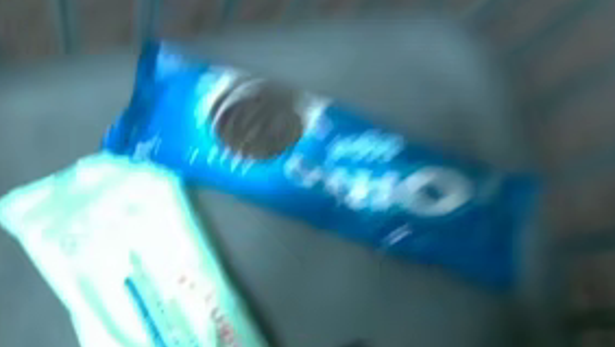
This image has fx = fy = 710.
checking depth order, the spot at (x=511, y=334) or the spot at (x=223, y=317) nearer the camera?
the spot at (x=223, y=317)
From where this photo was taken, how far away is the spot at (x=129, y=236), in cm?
30.0 cm
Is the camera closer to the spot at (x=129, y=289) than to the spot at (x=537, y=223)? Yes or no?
yes
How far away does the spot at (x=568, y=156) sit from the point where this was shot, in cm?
35.9 cm
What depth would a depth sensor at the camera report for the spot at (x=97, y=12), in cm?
29.2 cm
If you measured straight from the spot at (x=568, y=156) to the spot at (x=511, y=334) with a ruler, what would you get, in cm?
8.8 cm
